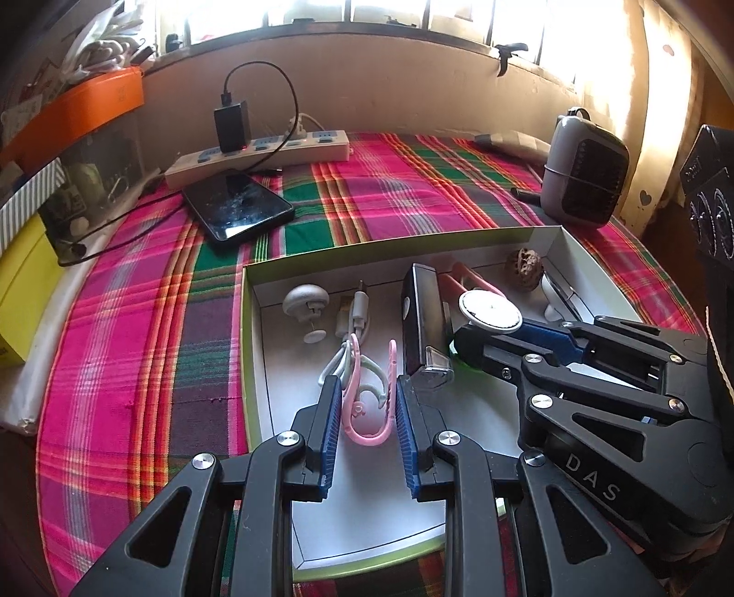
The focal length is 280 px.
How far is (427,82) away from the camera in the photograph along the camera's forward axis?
38.3cm

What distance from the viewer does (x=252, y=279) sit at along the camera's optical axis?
14.4 cm

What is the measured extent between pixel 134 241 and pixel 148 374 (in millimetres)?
176

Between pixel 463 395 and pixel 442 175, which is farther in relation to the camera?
pixel 442 175

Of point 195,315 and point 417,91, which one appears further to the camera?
point 417,91

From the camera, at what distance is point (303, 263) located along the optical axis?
150 mm

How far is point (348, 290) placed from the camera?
172mm

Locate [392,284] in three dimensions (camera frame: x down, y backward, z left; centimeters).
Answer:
(-1.8, -18.0, -1.6)

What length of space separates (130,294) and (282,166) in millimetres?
234

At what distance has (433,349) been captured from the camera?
121mm

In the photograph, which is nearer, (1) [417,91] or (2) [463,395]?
(2) [463,395]

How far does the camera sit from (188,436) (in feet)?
0.371

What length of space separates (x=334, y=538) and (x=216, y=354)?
11.5cm

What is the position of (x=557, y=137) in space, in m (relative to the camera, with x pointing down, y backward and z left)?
(-0.188, -0.208, -0.204)

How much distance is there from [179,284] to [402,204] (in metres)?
0.205

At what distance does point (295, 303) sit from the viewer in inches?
5.63

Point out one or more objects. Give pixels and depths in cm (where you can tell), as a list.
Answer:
- dark phone screen [239,204]: 23.1 cm
- curtain [661,115]
- window [367,14]

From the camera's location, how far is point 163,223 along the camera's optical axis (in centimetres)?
23.2
